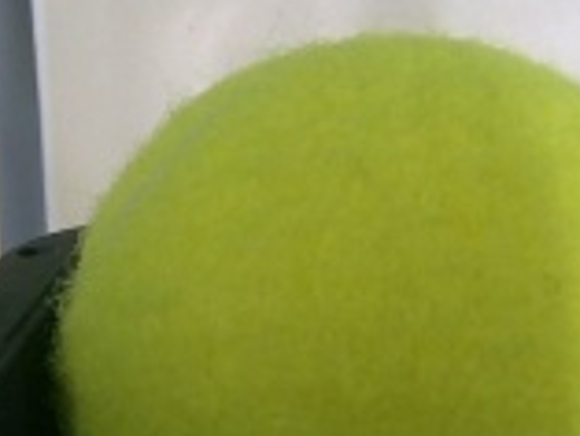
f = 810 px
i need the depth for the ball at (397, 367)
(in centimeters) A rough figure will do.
Roughly 6 centimeters from the viewpoint.
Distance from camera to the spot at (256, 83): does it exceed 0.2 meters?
Nope.
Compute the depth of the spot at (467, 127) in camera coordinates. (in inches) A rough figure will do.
The spot at (467, 127) sits about 3 inches away.
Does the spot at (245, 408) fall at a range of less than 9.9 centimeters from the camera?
Yep.
